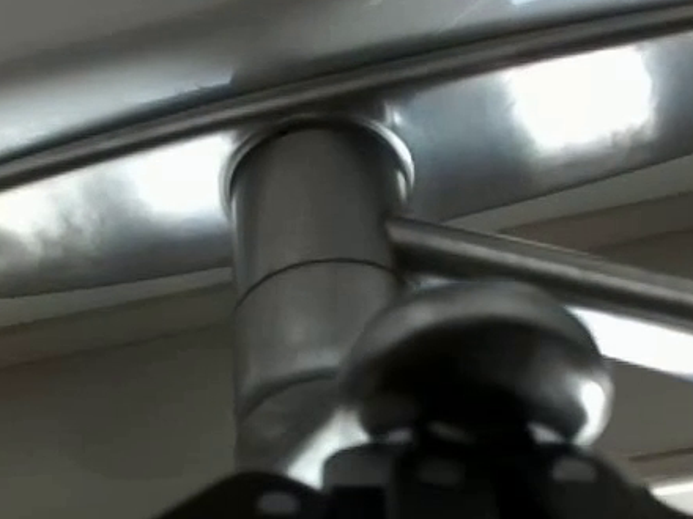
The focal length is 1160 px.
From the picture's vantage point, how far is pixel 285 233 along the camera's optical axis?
11.49 inches

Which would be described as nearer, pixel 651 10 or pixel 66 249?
pixel 651 10

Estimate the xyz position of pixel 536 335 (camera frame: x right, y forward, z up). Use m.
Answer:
(0.023, 0.144, -0.009)

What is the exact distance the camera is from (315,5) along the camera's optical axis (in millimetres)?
302

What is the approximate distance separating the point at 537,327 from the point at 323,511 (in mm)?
40

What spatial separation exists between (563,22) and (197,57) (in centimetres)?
9.6

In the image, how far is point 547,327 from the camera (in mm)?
144

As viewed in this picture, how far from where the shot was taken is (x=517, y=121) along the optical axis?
12.81 inches

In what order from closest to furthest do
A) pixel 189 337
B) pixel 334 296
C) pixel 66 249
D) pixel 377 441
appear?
1. pixel 377 441
2. pixel 334 296
3. pixel 66 249
4. pixel 189 337

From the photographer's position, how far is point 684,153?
0.341m

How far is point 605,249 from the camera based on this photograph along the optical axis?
0.373 meters

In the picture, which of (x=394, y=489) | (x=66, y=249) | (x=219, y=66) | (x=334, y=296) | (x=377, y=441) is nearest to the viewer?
(x=394, y=489)

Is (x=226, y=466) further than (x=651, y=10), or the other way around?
(x=226, y=466)

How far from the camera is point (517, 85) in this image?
316 millimetres

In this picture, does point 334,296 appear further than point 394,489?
Yes

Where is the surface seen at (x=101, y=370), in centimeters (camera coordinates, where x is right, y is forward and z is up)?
(-8.3, 38.4, -3.8)

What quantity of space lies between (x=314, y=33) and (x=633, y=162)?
0.101 meters

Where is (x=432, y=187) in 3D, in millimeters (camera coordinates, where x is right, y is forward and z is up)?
(24, 339, 21)

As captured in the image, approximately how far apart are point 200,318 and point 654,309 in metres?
0.173

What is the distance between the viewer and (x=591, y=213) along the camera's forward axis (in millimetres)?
367

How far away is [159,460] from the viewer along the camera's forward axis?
0.359m

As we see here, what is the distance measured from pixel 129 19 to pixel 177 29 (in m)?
0.013

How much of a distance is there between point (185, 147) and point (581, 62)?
108 mm
